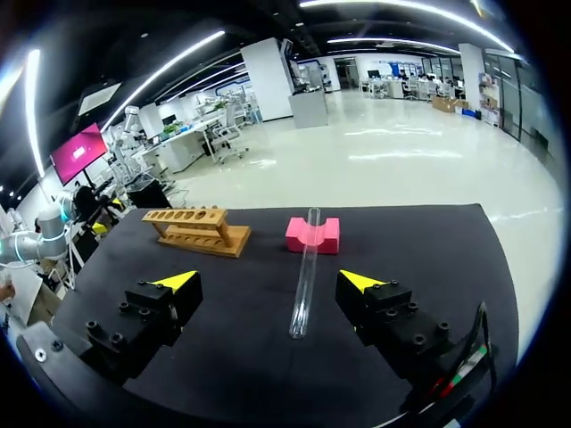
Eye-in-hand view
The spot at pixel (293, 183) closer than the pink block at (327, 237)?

No

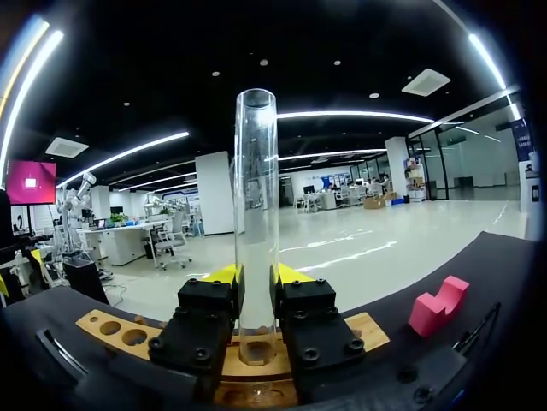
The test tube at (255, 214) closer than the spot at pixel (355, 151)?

Yes

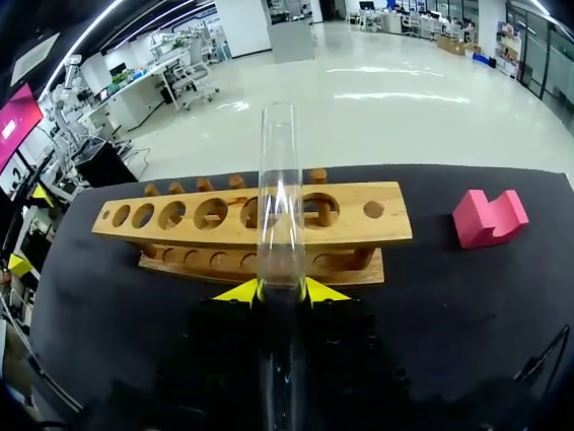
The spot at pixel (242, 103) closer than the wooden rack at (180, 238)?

No

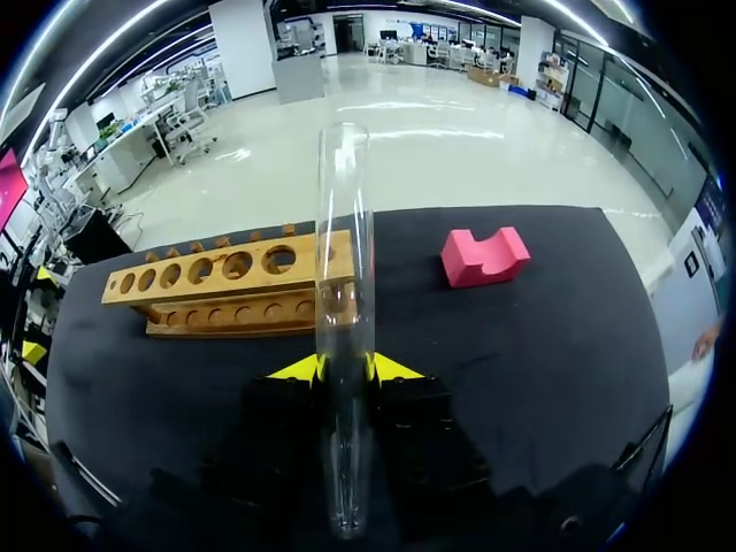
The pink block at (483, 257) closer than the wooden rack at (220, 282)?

No

